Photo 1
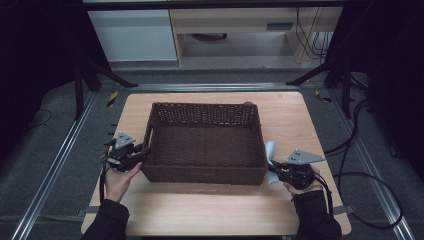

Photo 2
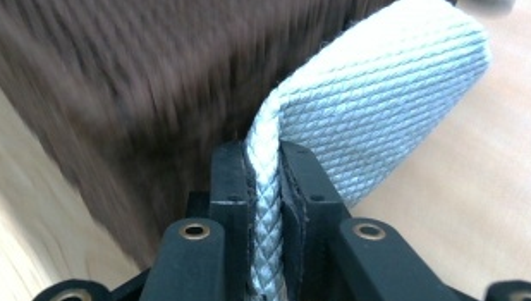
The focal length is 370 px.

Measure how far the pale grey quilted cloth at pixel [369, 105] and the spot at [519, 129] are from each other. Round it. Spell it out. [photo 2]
eighteen centimetres
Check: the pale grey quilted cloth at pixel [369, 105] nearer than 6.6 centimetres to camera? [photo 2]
no
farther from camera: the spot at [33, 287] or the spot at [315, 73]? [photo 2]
the spot at [33, 287]
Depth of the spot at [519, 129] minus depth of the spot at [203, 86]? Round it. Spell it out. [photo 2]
seventeen centimetres
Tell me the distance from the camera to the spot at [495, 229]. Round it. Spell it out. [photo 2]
twenty centimetres
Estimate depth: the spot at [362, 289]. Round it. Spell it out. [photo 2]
six centimetres
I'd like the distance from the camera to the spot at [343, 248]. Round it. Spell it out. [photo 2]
seven centimetres
